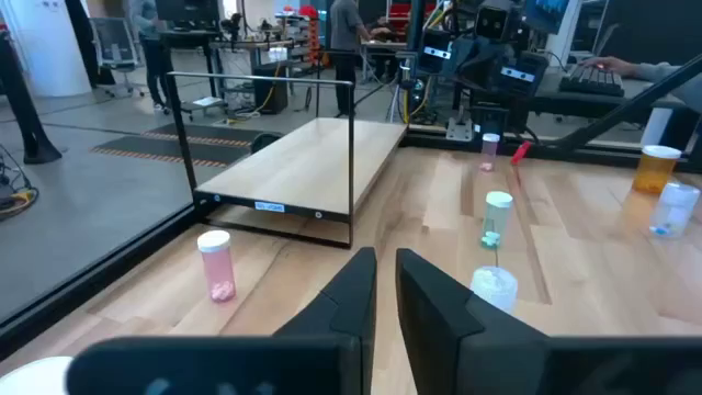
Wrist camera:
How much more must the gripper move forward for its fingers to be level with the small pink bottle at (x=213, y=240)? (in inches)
About 7.4 in, forward only.
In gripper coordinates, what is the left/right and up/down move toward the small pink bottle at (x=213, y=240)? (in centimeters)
The gripper should go 13.7 cm left and 8.6 cm down.
